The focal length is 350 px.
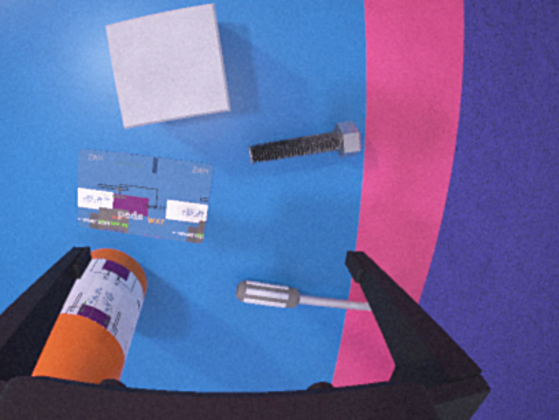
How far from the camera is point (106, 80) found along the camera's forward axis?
6.94 inches

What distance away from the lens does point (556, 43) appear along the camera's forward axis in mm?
978

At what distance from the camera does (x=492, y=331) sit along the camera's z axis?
146.2cm

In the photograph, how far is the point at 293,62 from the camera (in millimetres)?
192

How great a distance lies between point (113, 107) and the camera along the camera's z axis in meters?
0.183

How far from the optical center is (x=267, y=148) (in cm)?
19.5

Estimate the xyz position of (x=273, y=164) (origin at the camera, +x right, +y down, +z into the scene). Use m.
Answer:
(-0.004, -0.028, 0.212)

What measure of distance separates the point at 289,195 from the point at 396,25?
0.430ft

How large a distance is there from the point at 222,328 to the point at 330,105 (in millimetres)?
178

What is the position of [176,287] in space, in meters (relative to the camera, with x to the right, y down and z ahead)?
(-0.072, 0.055, 0.234)

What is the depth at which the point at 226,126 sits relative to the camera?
0.199m

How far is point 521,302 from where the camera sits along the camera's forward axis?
1431 millimetres

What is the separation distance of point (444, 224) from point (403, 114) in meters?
1.083

